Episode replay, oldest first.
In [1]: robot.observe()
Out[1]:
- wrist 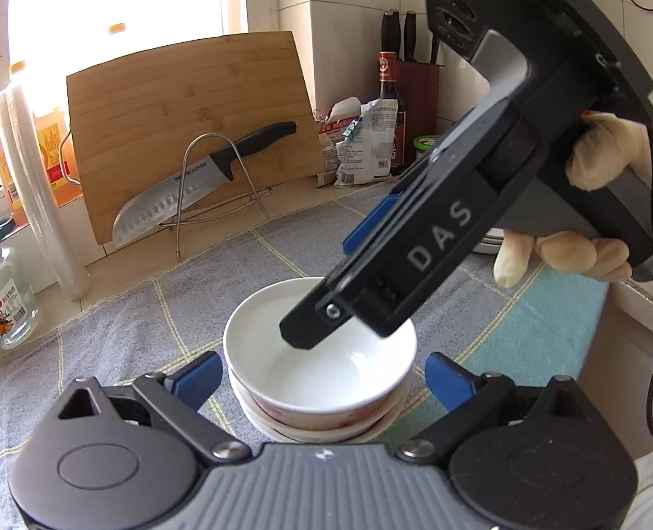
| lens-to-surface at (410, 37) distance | 53 cm |
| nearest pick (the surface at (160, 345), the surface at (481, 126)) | the surface at (481, 126) |
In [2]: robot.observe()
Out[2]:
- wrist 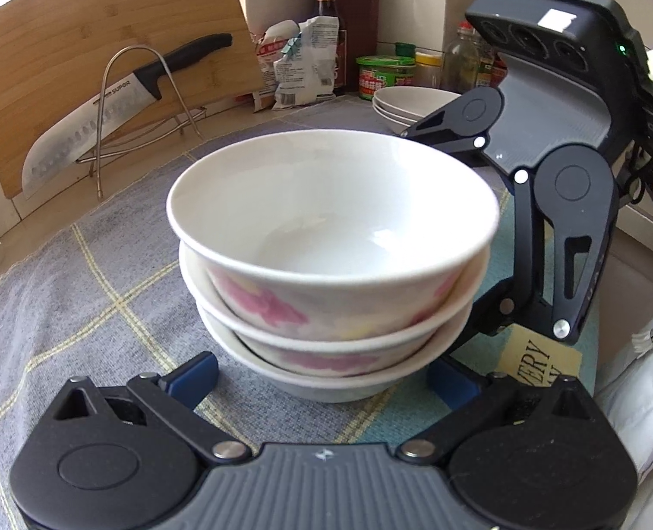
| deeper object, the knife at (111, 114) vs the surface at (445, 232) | the knife at (111, 114) |
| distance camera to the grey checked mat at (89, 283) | 18 cm |
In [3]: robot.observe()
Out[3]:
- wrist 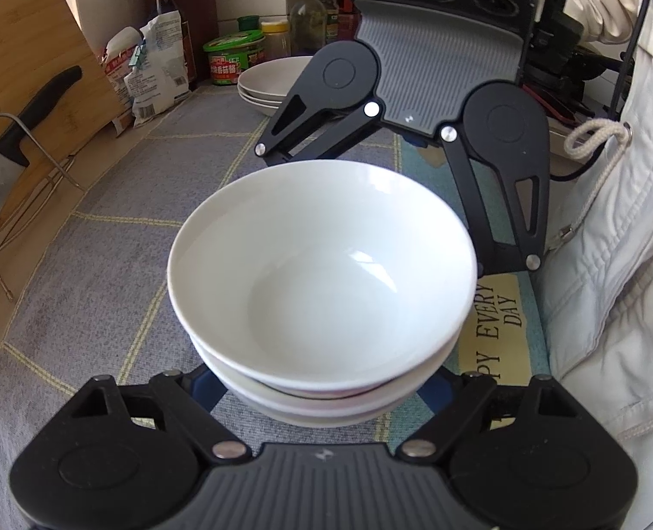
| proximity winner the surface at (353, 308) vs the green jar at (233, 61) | the surface at (353, 308) |
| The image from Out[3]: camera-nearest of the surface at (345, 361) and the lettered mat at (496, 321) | the surface at (345, 361) |
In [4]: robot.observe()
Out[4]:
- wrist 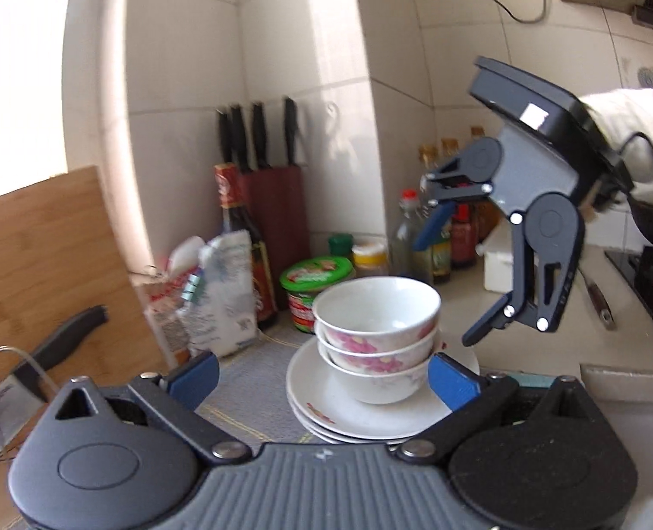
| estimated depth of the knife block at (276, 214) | 48 cm |
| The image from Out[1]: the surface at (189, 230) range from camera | 45 cm |
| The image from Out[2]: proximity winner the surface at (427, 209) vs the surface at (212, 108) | the surface at (427, 209) |
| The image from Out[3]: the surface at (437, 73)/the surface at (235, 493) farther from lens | the surface at (437, 73) |
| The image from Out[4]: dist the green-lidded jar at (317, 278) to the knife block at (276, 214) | 13 cm |
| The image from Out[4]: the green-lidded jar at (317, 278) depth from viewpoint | 42 cm |
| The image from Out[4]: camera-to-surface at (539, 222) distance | 17 cm |
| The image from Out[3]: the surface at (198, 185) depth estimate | 27 cm |
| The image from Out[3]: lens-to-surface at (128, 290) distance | 20 cm |
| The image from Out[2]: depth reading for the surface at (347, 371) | 9 cm |
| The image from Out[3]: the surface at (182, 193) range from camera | 26 cm |
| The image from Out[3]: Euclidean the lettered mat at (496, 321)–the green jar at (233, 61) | 49 cm |
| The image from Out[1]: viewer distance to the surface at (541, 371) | 23 cm |
